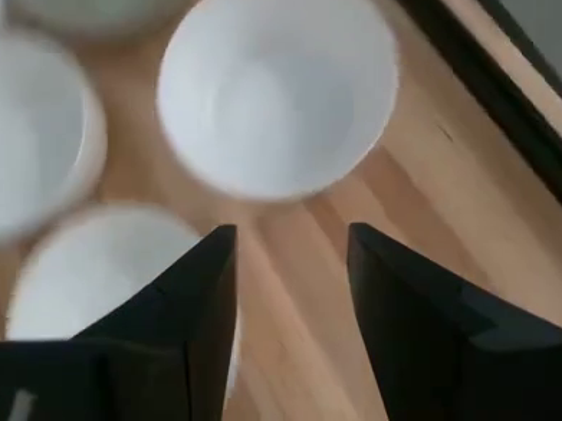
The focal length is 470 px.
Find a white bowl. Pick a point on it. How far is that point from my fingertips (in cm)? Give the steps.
Where the fingertips would meet: at (300, 242), depth: about 10.9 cm
White bowl: at (279, 71), depth: about 37.0 cm
Forward = object depth - fingertip depth = 37.0 - 10.9 = 26.1 cm
Right of the fingertips: about 0.9 cm
Down from the fingertips: about -9.2 cm
Total distance = sqrt(forward^2 + right^2 + down^2) = sqrt(26.1^2 + 0.9^2 + (-9.2)^2) = 27.7 cm
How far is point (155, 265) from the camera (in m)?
0.335
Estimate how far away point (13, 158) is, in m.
0.396
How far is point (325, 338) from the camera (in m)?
0.319
